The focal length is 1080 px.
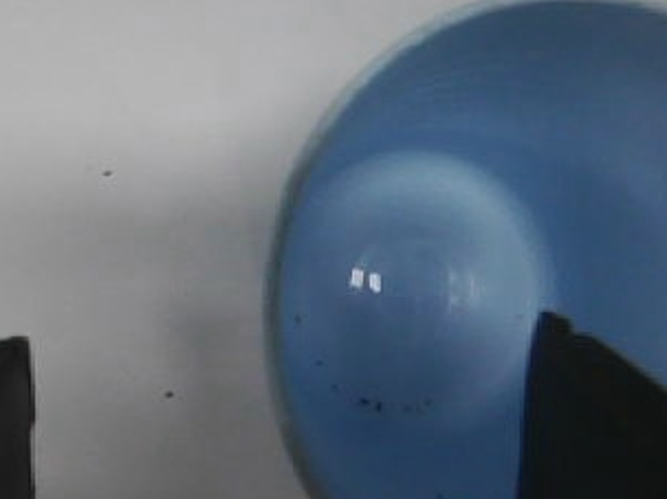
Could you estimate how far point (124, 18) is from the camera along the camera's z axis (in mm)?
195

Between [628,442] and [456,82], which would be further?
[456,82]

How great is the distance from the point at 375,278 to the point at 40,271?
61 millimetres

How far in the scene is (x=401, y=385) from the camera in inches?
7.95

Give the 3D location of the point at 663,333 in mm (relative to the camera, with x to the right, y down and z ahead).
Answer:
(50, 12, 170)

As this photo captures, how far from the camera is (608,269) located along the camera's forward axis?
0.603 feet

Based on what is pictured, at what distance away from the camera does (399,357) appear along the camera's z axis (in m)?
0.202

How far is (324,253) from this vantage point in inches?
7.86

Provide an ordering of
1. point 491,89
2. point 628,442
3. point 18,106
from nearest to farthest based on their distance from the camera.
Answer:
point 628,442, point 491,89, point 18,106

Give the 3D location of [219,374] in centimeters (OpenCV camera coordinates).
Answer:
(-2.1, 2.3, 19.7)

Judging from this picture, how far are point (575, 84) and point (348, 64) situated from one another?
5.8 centimetres

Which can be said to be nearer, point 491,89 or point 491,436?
point 491,89

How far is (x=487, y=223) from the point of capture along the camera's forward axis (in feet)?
0.671

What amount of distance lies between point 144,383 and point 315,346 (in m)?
0.032

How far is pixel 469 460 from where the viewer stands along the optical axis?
0.196 m

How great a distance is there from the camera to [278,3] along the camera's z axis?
0.658 feet

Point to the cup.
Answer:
[628,344]

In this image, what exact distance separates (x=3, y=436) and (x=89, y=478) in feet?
0.275
